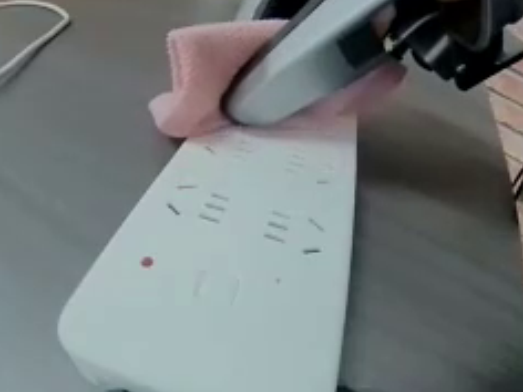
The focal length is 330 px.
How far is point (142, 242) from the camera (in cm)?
11.5
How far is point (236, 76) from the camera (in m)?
0.150
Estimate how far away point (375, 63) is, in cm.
13.0
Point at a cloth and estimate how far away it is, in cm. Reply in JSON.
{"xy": [187, 100], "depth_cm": 14.4}
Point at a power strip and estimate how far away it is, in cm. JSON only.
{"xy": [224, 264], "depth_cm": 11.3}
